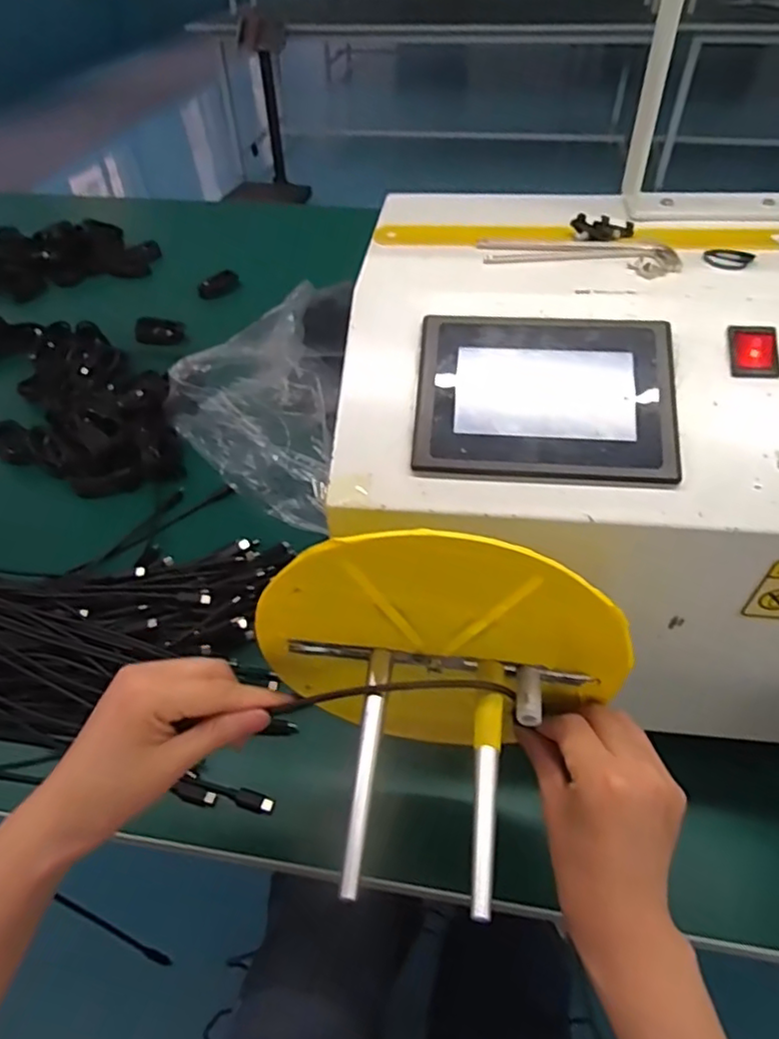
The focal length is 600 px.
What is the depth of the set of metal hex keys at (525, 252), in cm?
39.2
